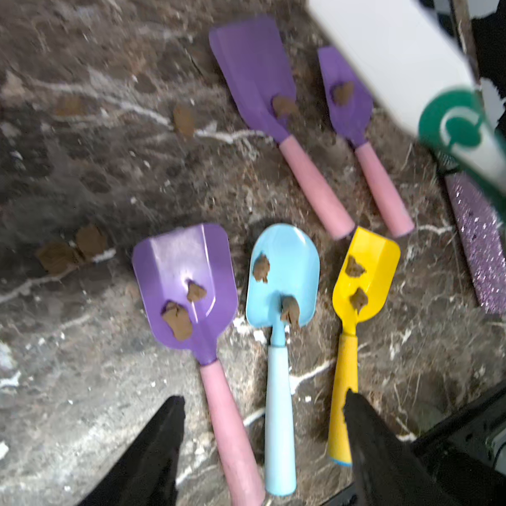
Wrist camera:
1. Can you see if the yellow trowel at x=373, y=255 is left of the fingertips? Reply YES or NO.
NO
2. Can you see if the purple trowel at x=350, y=117 is left of the fingertips? Reply YES or NO.
NO
3. Can you see if the pink handle at x=336, y=220 is left of the fingertips? Reply YES or NO.
NO
4. Would a 40 cm advance of the TCP along its approach vector fall short of the purple trowel at x=350, y=117? Reply YES or NO.
NO
